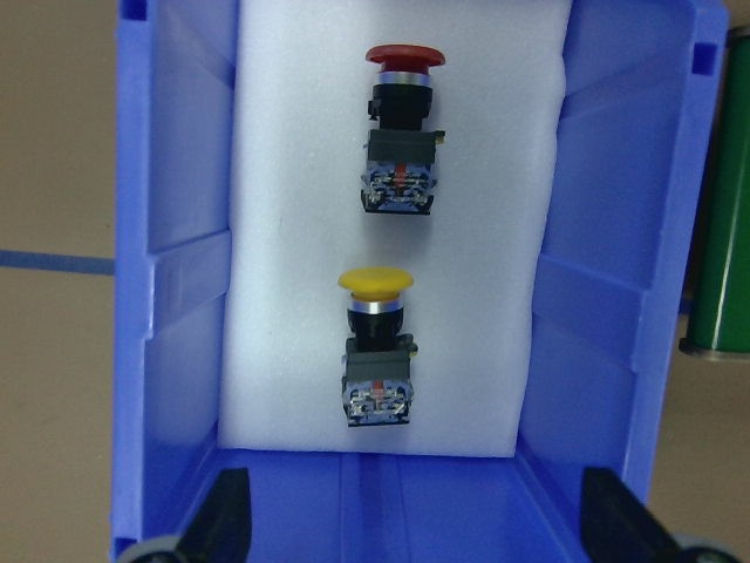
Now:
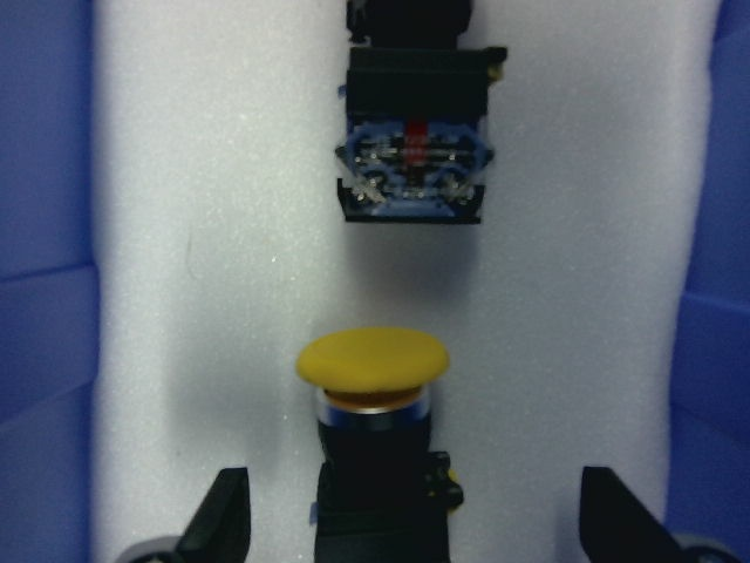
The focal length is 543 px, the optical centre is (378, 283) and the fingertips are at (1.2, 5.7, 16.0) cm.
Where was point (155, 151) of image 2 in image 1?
[265, 170]
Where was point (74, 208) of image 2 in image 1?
[224, 200]
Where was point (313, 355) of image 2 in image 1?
[346, 277]
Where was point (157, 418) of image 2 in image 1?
[260, 312]
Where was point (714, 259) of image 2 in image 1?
[557, 238]
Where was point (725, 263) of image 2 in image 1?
[563, 240]
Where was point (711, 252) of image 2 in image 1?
[552, 233]
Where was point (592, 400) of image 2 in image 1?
[489, 310]
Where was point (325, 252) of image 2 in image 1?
[352, 227]
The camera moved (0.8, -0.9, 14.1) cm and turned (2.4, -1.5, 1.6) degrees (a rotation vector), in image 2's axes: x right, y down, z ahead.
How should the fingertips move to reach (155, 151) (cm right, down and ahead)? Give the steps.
Match in image 1: (265, 170)
Lens distortion: small
Without the rotation = (265, 170) rotated by (-2.4, 1.5, -1.6) degrees = (278, 197)
Disparity in x = 278 − 155 = 123 px
Pixels from centre = 278 − 378 = -100 px
Depth = (focal length × move right − pixels from centre × move ahead) ÷ disparity = (543 × 0.8 − (-100) × 14.1) ÷ 123 = (434.4 − (-1410)) ÷ 123 = 1844.4 ÷ 123 = 15.0 cm
Right of the camera = (x − centre x) × depth ÷ focal length = (155 − 378) × 15.0 ÷ 543 = -6.2 cm
Down from the camera = (y − centre y) × depth ÷ focal length = (151 − 283) × 15.0 ÷ 543 = -3.6 cm
Offset = (right, down, depth) − fingertips = (-6.2, -3.6, 15.0) − (1.2, 5.7, 16.0) = (-7.4, -9.3, -1.0) cm
Would closing now pinch that exact spot? no
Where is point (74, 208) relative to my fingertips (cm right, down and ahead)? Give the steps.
Match in image 1: (224, 200)
Lens distortion: small
Without the rotation = (224, 200) rotated by (-2.4, 1.5, -1.6) degrees = (238, 228)
Disparity in x = 238 − 74 = 164 px
Pixels from centre = 238 − 378 = -140 px
Depth = (focal length × move right − pixels from centre × move ahead) ÷ disparity = (543 × 0.8 − (-140) × 14.1) ÷ 164 = (434.4 − (-1974)) ÷ 164 = 2408.4 ÷ 164 = 14.7 cm
Right of the camera = (x − centre x) × depth ÷ focal length = (74 − 378) × 14.7 ÷ 543 = -8.2 cm
Down from the camera = (y − centre y) × depth ÷ focal length = (208 − 283) × 14.7 ÷ 543 = -2.0 cm
Offset = (right, down, depth) − fingertips = (-8.2, -2.0, 14.7) − (1.2, 5.7, 16.0) = (-9.4, -7.7, -1.3) cm
Would closing now pinch that exact spot? no
